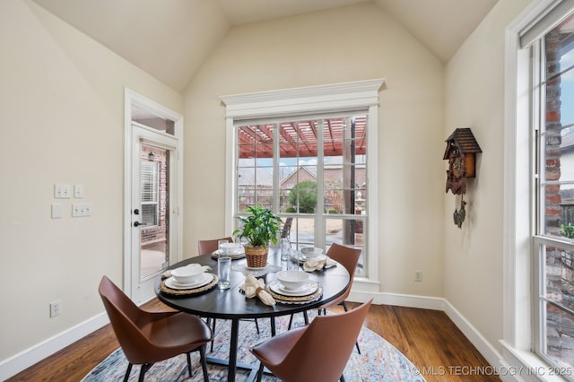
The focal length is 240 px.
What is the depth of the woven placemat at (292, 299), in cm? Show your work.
Edge pixels: (269, 293), (322, 293)
Real size ≈ 26.8 cm
Size in pixels = 322 - 269 = 53 px
Distance from the camera = focal length × real size / size in pixels = 240 × 26.8 / 53 = 121.4 cm
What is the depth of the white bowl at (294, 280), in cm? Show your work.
Edge pixels: (276, 278), (308, 278)
Real size ≈ 17.5 cm
Size in pixels = 308 - 276 = 32 px
Distance from the camera = focal length × real size / size in pixels = 240 × 17.5 / 32 = 131.2 cm
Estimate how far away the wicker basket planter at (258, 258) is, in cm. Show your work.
Edge pixels: (244, 250), (268, 250)
Real size ≈ 16.7 cm
Size in pixels = 268 - 244 = 24 px
Distance from the camera = focal length × real size / size in pixels = 240 × 16.7 / 24 = 167.0 cm
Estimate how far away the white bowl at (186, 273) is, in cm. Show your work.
Edge pixels: (173, 279), (205, 269)
Real size ≈ 19.4 cm
Size in pixels = √((205 - 173)² + (279 - 269)²) = 34 px
Distance from the camera = focal length × real size / size in pixels = 240 × 19.4 / 34 = 136.9 cm
